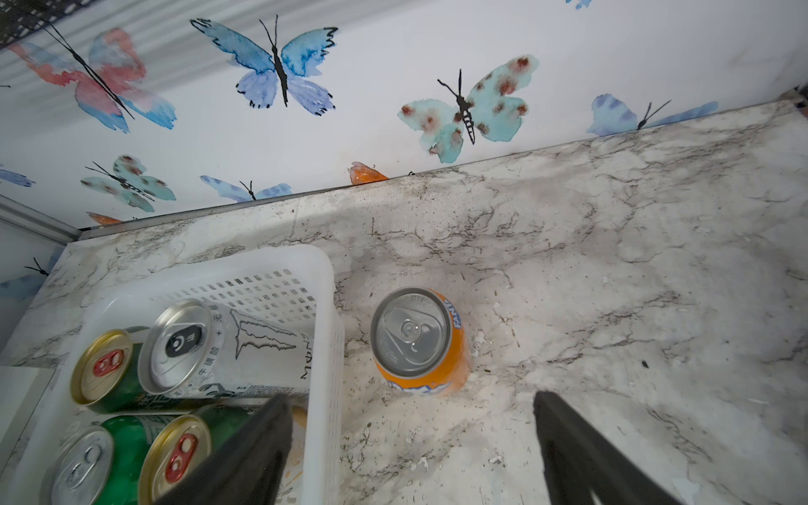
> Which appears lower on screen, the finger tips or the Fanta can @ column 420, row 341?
the finger tips
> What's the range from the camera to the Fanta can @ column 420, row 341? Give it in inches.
6.9
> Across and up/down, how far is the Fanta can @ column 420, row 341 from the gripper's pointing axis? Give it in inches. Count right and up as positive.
0.3, -1.5
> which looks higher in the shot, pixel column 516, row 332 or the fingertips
pixel column 516, row 332
